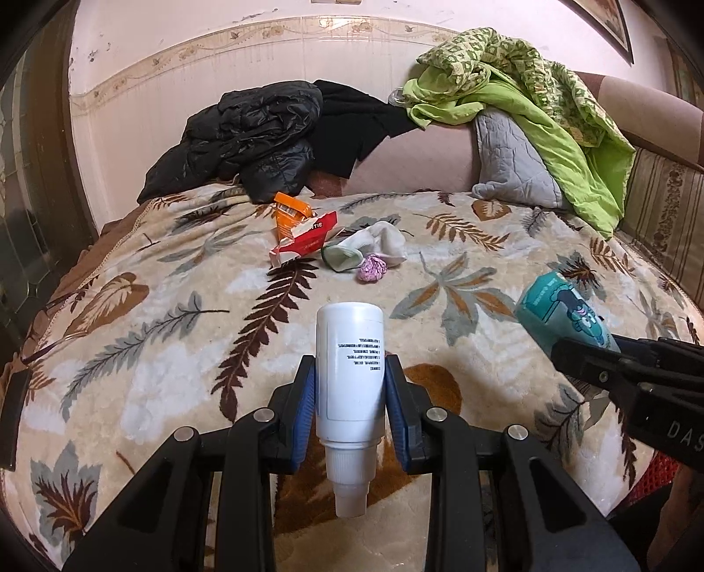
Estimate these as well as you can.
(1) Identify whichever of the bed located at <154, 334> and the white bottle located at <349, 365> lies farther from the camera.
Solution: The bed.
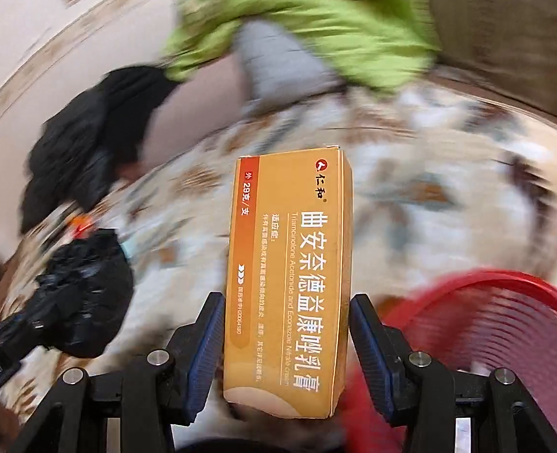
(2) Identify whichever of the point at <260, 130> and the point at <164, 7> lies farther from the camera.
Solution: The point at <164, 7>.
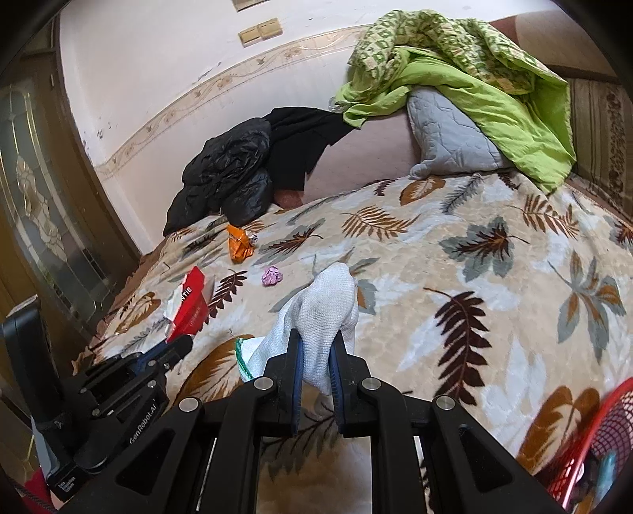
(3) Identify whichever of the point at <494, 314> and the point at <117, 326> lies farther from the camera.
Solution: The point at <117, 326>.
